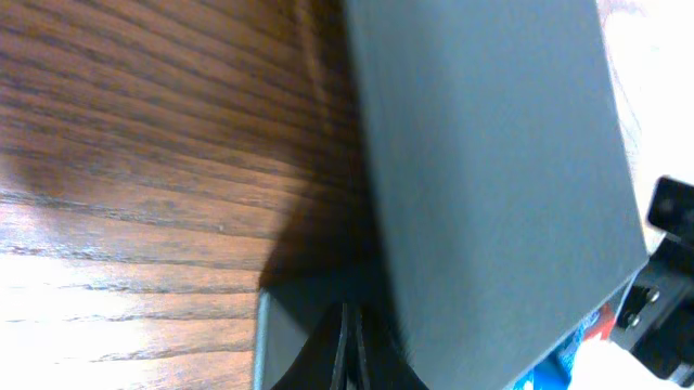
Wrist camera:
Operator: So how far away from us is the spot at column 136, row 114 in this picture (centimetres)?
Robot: 9.3 cm
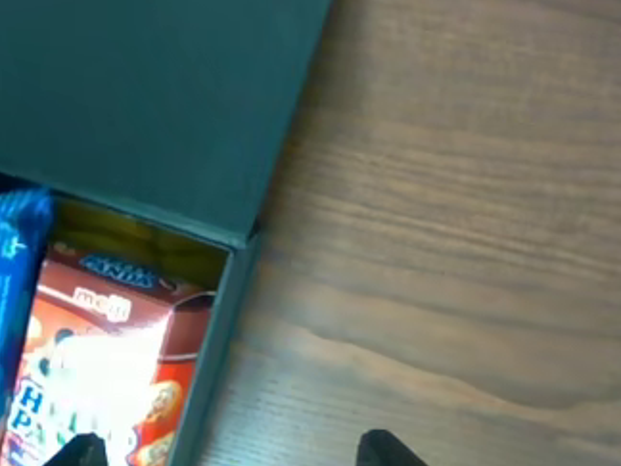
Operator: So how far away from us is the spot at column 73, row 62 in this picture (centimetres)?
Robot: 24.3 cm
